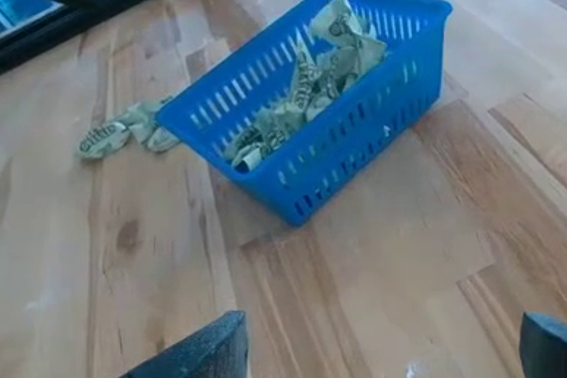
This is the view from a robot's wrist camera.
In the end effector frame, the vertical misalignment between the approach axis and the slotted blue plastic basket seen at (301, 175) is 0.003 m up.
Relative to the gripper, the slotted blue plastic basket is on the left.
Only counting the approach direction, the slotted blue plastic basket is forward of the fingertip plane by 0.158 m.
